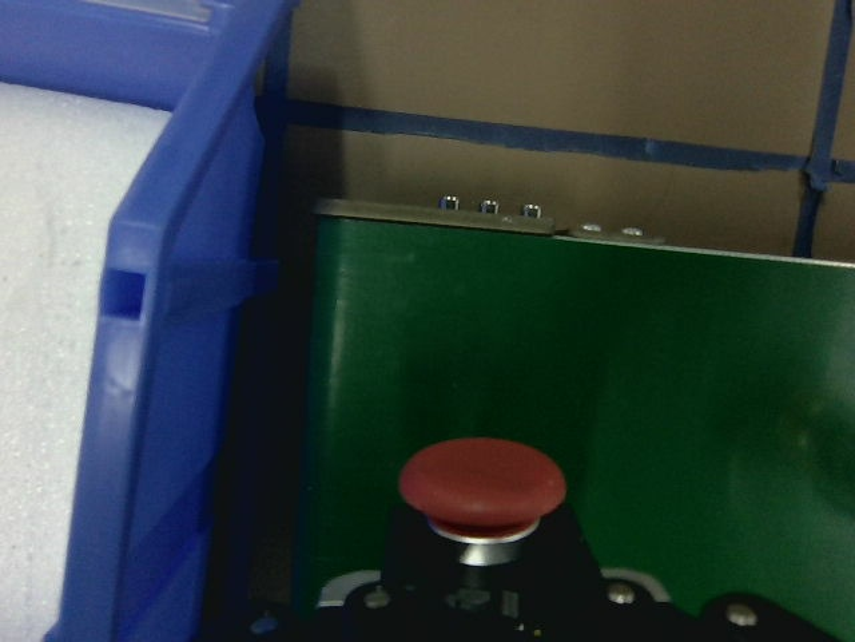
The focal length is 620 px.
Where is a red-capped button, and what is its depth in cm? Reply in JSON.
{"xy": [482, 487], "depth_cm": 13.4}
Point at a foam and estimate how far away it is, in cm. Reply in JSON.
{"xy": [72, 150], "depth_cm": 23.5}
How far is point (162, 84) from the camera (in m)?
0.22
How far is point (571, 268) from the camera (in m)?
0.21
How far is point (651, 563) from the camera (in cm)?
22.1
